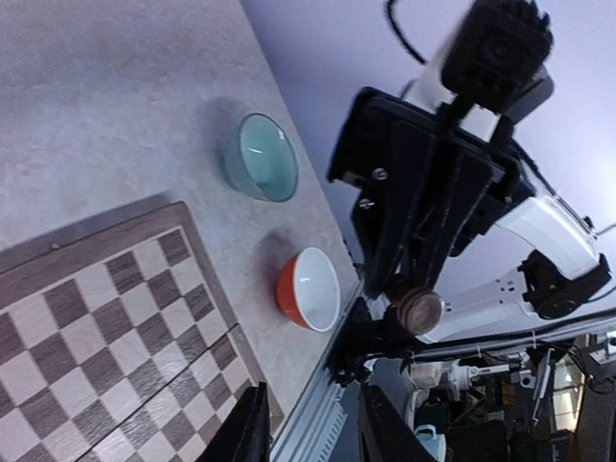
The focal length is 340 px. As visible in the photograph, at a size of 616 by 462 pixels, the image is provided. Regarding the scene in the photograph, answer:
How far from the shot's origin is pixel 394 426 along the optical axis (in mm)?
68

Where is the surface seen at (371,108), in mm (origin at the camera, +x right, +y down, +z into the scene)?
(30, -60, 156)

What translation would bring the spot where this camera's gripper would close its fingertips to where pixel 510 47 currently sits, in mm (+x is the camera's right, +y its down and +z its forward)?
(71, -117, 1)

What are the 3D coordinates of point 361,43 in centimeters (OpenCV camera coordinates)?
(10.2, -36.6, 59.0)

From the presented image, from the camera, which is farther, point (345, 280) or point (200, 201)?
point (345, 280)

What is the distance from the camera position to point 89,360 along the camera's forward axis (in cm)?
20.8

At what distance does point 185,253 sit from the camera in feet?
1.05

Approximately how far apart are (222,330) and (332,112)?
1.658 feet

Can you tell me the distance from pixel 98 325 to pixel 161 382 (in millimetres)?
76

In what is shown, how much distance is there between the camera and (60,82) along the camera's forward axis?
244 mm

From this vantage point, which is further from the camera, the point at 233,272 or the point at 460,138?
the point at 233,272

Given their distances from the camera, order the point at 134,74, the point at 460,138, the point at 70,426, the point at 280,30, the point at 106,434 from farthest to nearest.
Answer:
the point at 280,30 → the point at 134,74 → the point at 106,434 → the point at 70,426 → the point at 460,138

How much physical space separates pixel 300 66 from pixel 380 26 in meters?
0.19

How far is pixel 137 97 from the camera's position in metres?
0.33

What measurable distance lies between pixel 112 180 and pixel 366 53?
0.52m

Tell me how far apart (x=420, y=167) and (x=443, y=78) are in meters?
0.04

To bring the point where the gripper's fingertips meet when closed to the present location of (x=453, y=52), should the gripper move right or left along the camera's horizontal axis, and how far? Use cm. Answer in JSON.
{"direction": "right", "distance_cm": 5.4}

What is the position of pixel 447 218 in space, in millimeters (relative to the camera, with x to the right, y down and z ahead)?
(66, -7, 155)

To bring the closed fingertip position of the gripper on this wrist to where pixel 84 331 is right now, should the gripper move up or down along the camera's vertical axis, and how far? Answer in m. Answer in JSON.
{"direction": "down", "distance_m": 0.025}

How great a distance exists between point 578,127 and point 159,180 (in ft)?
2.29

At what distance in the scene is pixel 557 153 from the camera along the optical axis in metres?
0.52

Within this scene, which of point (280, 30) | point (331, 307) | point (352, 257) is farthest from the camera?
point (352, 257)

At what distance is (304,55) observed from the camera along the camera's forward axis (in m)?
0.64

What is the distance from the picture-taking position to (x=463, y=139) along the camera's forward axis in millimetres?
151

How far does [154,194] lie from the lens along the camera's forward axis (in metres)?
0.33

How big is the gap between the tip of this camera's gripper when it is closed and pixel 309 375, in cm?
43.2

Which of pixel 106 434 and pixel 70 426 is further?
pixel 106 434
